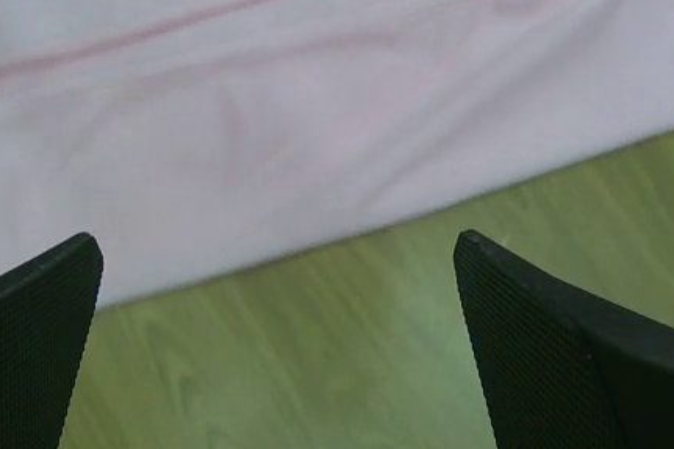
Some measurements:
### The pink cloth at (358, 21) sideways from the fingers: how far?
right: 42 mm

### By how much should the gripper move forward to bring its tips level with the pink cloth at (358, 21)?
202 mm

